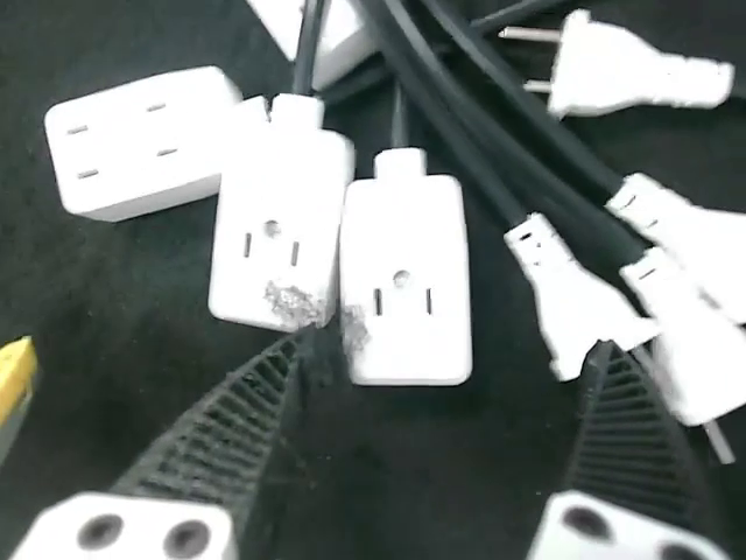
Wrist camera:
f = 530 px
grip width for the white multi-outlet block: 0.032 meters.
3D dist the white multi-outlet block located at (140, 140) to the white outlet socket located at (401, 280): 0.074 meters.
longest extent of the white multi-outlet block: 0.047 meters.
